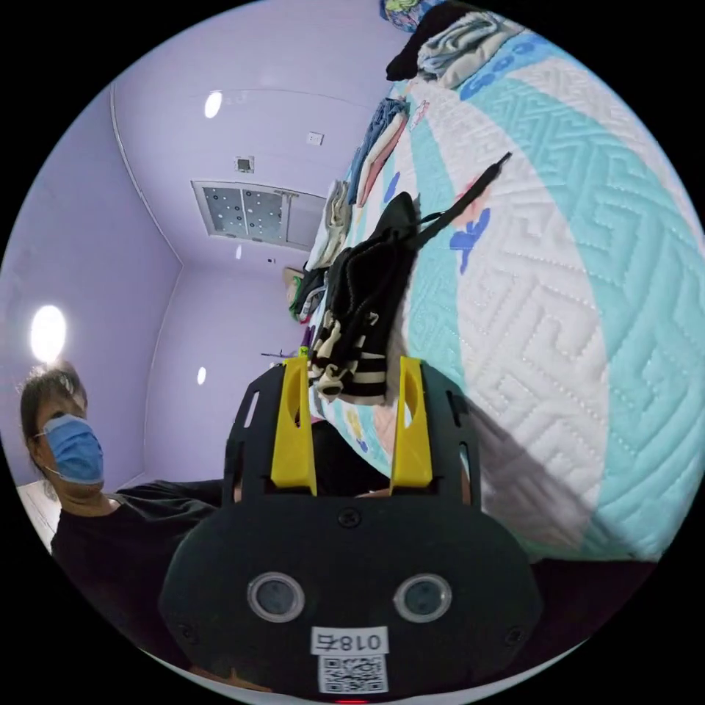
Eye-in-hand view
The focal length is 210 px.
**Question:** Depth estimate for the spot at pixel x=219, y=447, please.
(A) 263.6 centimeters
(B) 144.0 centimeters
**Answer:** (A)

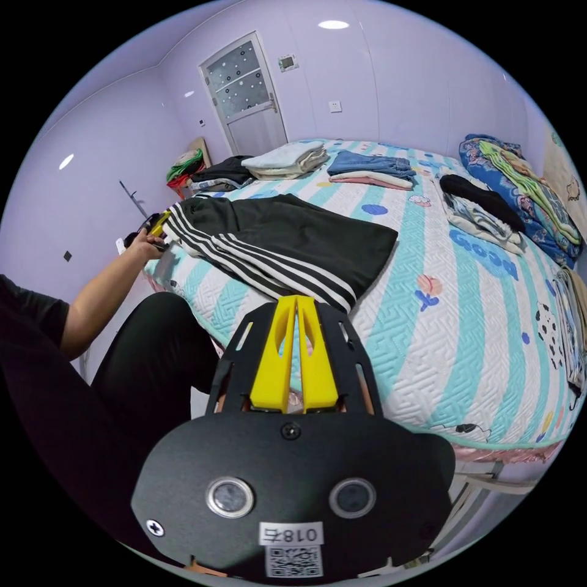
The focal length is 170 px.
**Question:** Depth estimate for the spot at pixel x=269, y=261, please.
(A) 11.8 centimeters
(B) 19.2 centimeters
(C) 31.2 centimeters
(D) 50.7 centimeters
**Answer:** (C)

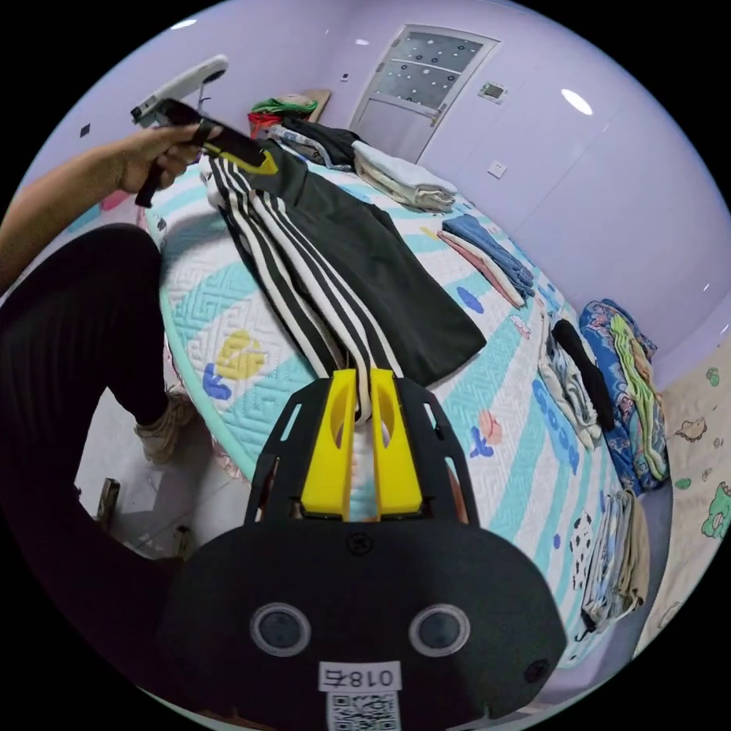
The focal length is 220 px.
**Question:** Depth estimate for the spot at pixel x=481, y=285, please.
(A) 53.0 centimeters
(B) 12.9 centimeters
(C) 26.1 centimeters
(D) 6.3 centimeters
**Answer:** (A)

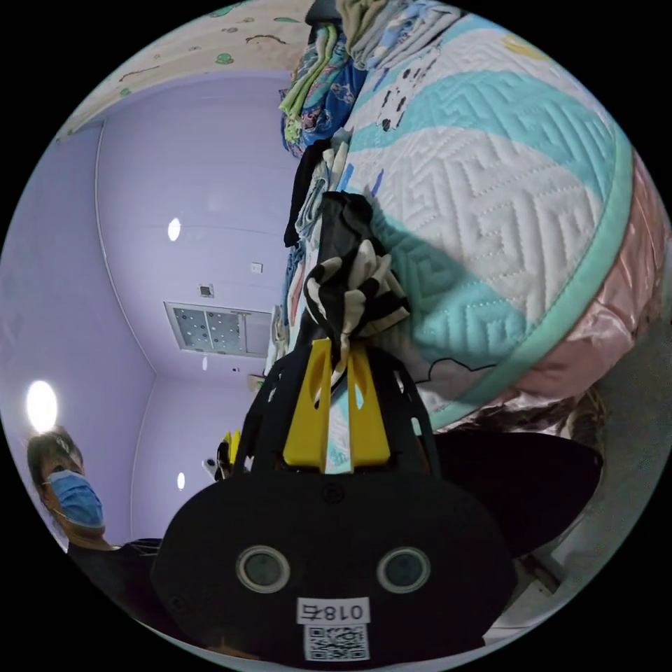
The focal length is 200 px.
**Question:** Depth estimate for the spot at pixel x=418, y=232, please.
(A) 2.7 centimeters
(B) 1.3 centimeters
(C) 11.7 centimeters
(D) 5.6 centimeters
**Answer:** (C)

